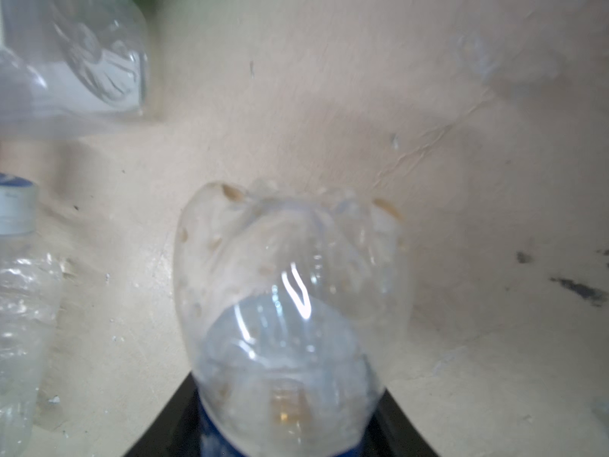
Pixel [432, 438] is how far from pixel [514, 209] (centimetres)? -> 11.5
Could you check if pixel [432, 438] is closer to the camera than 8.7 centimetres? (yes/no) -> No
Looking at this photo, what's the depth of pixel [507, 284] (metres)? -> 0.131
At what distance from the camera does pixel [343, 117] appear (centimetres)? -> 12.7
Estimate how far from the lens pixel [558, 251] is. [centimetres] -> 12.8
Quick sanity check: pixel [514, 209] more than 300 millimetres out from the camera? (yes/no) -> No
